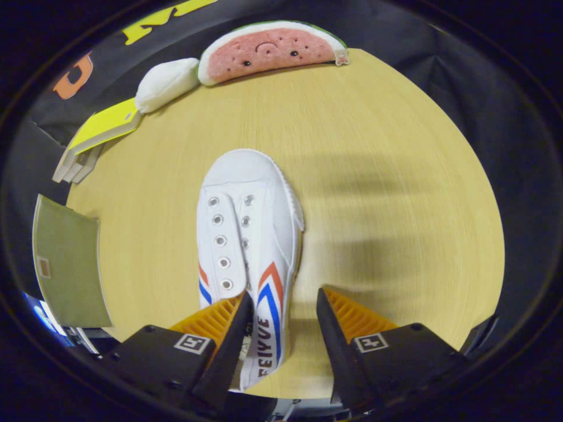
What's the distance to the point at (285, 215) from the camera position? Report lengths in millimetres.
137 millimetres.

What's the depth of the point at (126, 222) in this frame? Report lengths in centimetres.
23.6 centimetres.

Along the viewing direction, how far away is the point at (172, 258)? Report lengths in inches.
7.5 inches.

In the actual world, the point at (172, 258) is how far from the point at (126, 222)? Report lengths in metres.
0.143 metres.

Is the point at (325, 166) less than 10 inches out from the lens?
Yep.

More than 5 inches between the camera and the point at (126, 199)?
Yep.

